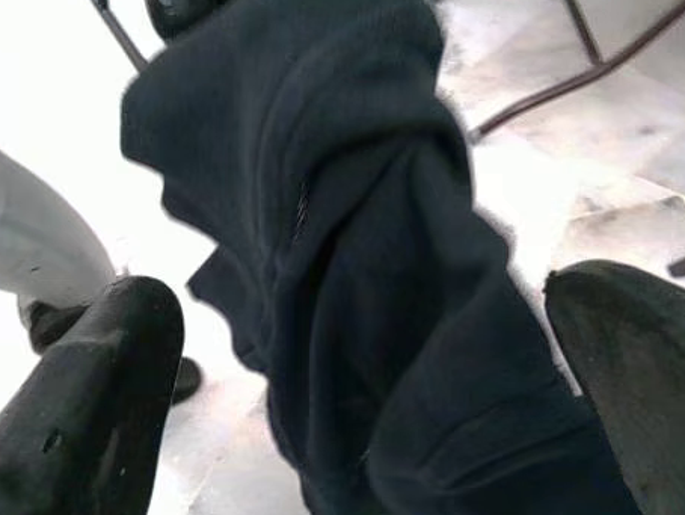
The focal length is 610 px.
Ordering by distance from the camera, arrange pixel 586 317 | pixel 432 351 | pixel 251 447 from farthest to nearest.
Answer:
1. pixel 251 447
2. pixel 432 351
3. pixel 586 317

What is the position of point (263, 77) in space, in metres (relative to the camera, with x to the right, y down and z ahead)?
(-0.020, -0.045, 0.153)

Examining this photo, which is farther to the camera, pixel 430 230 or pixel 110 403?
pixel 430 230

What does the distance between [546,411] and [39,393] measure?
0.087 m

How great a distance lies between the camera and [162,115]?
0.175 meters

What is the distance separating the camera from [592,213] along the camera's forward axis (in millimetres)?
970

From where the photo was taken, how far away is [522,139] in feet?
3.451

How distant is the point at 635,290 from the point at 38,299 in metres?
0.451

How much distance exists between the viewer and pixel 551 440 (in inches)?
4.44

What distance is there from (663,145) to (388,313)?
1.056m

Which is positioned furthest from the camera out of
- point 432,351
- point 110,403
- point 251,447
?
point 251,447

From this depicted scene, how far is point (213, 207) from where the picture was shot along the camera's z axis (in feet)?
0.621

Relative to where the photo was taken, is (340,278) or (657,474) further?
(340,278)

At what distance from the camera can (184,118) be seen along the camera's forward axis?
0.569 ft

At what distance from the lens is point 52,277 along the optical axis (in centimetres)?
42.3

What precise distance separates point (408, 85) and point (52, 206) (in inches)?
13.29

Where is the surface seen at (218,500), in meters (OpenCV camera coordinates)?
(-0.155, 0.302, 0.743)

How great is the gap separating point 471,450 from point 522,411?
1.4cm

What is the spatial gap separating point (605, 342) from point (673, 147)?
108.8 cm

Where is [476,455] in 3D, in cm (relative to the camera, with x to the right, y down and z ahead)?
(2.6, 3.9, 12.1)

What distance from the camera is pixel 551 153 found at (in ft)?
3.398

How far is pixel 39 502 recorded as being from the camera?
0.182 ft

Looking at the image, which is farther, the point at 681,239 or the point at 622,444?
the point at 681,239
